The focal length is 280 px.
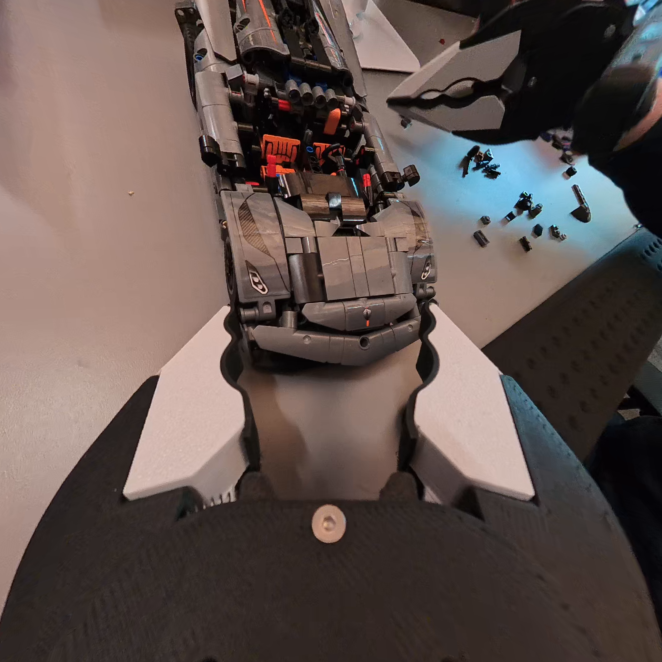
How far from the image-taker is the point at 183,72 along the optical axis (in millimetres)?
219

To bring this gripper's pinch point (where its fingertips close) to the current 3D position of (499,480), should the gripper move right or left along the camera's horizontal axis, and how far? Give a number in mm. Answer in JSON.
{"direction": "right", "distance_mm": 36}

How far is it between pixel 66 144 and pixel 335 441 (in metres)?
0.235

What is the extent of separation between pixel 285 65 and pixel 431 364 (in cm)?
19.0

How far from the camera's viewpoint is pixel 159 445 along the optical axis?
6.6 cm

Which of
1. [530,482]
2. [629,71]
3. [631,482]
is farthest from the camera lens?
[631,482]

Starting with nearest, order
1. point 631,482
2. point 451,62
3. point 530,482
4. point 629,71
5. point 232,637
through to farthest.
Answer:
point 232,637 → point 530,482 → point 629,71 → point 451,62 → point 631,482

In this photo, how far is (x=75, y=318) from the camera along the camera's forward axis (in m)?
0.135

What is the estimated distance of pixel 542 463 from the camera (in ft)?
0.205

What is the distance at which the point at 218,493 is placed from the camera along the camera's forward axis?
0.220 feet

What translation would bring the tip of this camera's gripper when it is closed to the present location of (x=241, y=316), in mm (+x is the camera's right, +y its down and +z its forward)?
(-41, 9, -26)

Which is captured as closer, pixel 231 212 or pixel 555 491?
pixel 555 491

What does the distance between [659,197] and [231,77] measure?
45.5 centimetres

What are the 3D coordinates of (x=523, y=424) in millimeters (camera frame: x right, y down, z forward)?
(49, 24, 71)

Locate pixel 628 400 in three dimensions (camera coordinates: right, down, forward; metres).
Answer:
(0.461, 0.107, 0.430)

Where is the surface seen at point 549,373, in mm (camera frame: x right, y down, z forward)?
(163, 32, 208)

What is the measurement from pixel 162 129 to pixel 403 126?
0.785 feet

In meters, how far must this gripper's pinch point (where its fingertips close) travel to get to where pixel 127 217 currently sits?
0.130

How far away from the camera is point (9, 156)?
0.151 meters

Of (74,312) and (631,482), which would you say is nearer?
(74,312)

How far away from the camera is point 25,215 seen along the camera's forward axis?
14.3cm

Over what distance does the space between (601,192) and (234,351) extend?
24.20 inches

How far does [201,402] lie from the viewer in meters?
0.078

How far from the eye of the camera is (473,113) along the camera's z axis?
0.787 feet

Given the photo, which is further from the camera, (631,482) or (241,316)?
(631,482)

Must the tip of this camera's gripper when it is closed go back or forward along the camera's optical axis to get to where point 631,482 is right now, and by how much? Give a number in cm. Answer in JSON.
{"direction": "forward", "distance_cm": 9.1}
